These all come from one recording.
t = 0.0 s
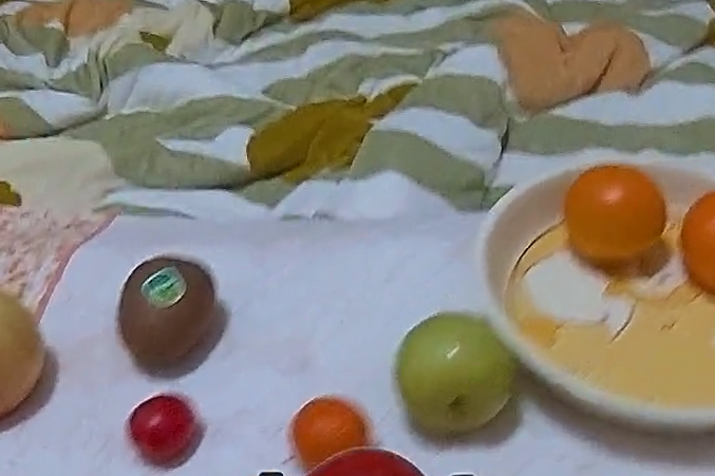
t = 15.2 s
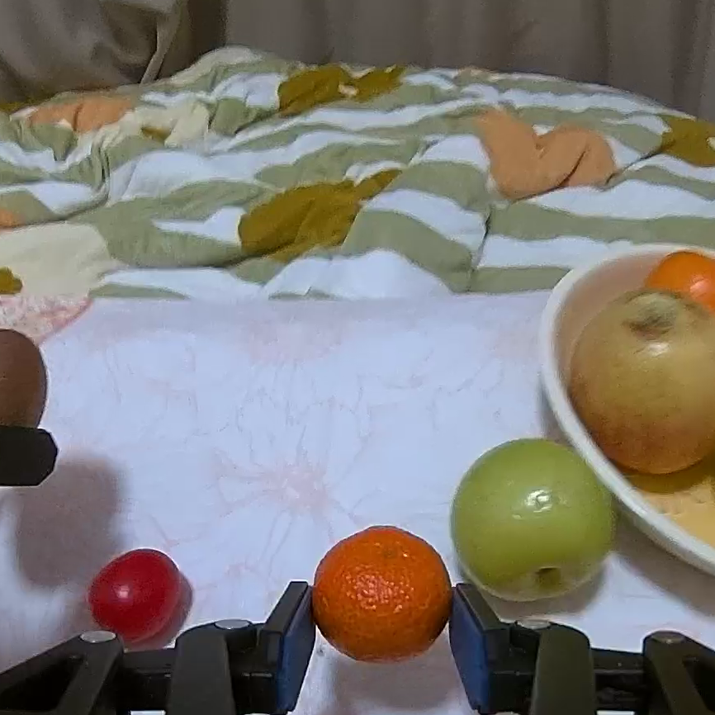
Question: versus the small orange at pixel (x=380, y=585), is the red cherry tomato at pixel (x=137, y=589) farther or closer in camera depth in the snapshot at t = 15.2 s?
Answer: farther

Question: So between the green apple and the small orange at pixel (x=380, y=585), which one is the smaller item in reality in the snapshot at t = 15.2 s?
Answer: small orange

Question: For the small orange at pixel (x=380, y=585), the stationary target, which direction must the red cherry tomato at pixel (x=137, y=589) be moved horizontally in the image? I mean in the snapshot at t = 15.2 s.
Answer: right

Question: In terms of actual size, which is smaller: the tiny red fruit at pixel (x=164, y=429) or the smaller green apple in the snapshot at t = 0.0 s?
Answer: tiny red fruit

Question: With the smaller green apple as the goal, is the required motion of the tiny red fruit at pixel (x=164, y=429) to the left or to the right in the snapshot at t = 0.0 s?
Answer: right

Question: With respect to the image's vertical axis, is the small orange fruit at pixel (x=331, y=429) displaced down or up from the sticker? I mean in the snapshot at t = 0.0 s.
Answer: down

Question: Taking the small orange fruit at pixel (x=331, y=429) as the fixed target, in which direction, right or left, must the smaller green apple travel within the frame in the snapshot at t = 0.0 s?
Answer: left

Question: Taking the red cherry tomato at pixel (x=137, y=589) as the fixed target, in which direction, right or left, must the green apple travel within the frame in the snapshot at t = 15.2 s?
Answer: left

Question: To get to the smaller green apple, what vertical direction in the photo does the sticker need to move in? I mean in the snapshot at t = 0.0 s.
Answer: down

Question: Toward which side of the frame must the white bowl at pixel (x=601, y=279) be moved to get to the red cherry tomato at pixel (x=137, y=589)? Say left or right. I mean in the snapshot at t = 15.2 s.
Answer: left

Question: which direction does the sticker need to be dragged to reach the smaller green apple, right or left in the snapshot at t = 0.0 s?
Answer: right

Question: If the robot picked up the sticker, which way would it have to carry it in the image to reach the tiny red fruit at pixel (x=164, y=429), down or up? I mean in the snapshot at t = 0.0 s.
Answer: down

